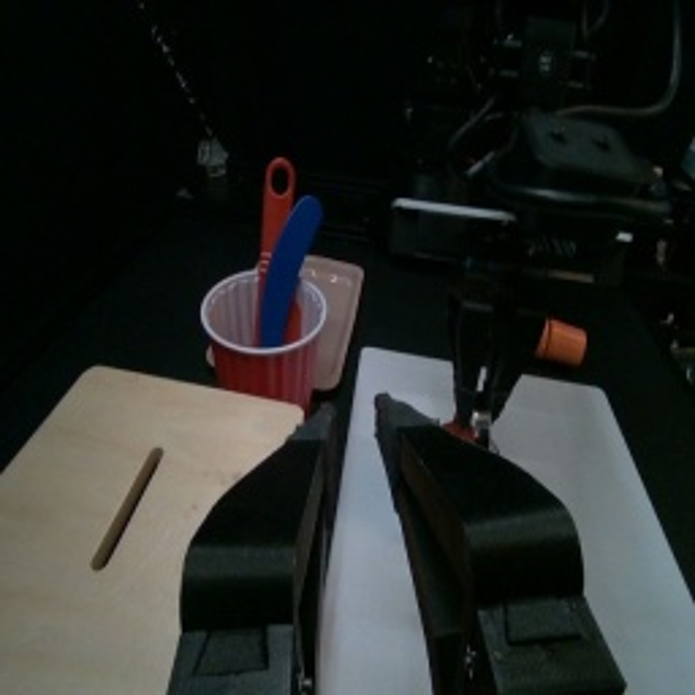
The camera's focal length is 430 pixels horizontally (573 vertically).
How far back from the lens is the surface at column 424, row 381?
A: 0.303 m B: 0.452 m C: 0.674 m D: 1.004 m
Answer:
B
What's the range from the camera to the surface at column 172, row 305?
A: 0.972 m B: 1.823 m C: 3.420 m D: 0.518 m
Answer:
D
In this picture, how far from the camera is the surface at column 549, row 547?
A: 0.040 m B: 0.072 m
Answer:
B
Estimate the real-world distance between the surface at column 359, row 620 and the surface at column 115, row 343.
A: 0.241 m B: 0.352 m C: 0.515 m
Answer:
B
